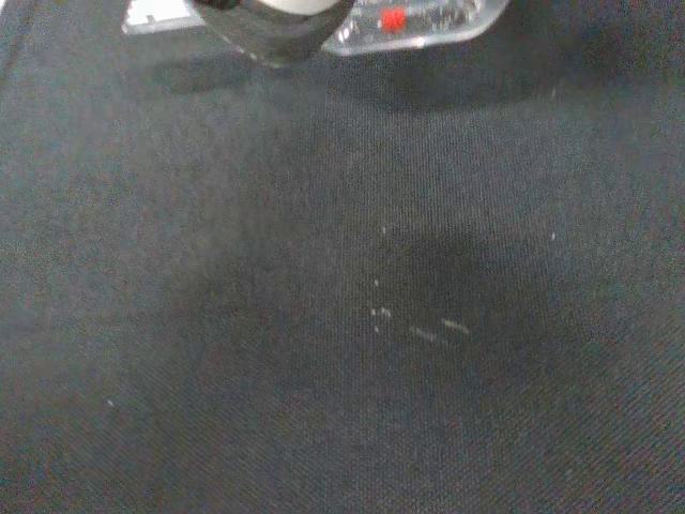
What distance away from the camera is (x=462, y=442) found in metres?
0.12

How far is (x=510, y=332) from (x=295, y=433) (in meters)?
0.05

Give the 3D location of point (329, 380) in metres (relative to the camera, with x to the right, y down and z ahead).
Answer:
(-0.003, 0.025, 0.133)

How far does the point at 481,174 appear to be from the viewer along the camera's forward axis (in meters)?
0.15

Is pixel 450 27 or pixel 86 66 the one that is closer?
pixel 450 27

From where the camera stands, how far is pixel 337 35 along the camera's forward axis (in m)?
0.18

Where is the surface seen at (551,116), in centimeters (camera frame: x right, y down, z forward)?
(4.8, -3.3, 15.4)

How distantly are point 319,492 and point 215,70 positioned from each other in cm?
12.0

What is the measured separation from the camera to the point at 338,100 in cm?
17.0

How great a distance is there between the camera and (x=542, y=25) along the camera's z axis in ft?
0.55

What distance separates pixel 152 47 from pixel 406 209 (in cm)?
10.0

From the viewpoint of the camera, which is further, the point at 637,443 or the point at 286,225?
the point at 286,225

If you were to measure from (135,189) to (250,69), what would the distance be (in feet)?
0.15

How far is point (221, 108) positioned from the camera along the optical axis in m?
0.18

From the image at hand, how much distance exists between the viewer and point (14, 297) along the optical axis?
0.16 metres

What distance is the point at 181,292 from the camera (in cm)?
15.1

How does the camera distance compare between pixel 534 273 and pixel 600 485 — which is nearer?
pixel 600 485

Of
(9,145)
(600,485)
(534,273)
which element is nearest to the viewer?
(600,485)

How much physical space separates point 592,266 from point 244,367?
0.245ft

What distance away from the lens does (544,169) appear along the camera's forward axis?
0.15 metres

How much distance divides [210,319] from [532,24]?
11.0 centimetres

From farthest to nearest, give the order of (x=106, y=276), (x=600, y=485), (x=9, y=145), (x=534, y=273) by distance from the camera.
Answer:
(x=9, y=145)
(x=106, y=276)
(x=534, y=273)
(x=600, y=485)

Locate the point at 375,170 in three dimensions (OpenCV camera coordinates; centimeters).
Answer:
(0.7, -2.1, 15.7)
